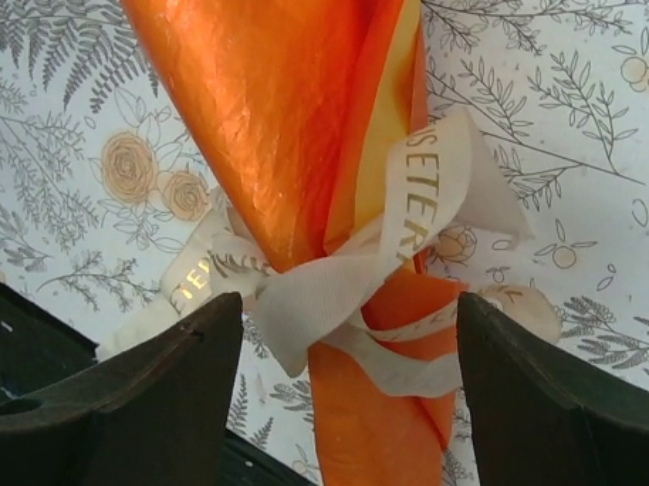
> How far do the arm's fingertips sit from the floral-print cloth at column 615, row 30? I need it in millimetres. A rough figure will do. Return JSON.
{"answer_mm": 152}
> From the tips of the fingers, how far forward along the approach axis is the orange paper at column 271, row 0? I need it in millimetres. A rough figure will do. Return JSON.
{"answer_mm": 68}
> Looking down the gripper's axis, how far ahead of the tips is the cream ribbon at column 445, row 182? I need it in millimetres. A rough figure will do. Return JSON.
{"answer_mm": 25}
